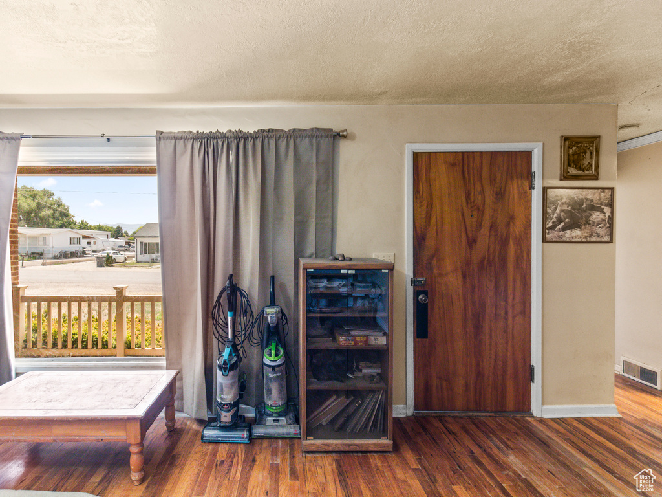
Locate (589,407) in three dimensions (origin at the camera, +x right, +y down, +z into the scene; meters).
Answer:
(1.97, 1.21, 2.56)

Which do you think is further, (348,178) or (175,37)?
(348,178)

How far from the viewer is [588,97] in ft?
8.11

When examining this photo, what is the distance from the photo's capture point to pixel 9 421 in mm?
1839

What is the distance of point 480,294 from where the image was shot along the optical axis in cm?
259

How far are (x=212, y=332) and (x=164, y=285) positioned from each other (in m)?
0.51

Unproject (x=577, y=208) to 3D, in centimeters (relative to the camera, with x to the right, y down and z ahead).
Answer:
(187, -31, 255)

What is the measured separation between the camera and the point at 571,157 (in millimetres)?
2549

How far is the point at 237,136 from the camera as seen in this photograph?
8.31 ft

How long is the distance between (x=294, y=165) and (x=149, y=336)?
1864 mm

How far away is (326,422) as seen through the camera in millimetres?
2184

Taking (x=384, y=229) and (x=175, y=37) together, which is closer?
(x=175, y=37)

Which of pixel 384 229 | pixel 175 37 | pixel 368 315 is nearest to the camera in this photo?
pixel 175 37

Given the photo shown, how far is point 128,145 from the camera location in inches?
104

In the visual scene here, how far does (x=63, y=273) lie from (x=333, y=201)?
2.33 m

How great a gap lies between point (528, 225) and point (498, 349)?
984mm

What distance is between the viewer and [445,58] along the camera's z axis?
76.4 inches

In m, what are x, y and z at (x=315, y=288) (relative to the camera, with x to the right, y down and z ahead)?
(-0.10, 0.26, 2.16)

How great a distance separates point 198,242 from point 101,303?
3.66 feet

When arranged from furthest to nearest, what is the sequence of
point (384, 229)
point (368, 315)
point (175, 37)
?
point (384, 229) → point (368, 315) → point (175, 37)

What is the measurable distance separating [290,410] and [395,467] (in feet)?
2.69

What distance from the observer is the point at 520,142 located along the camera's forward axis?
256cm

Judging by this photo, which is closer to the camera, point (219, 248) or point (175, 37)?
point (175, 37)
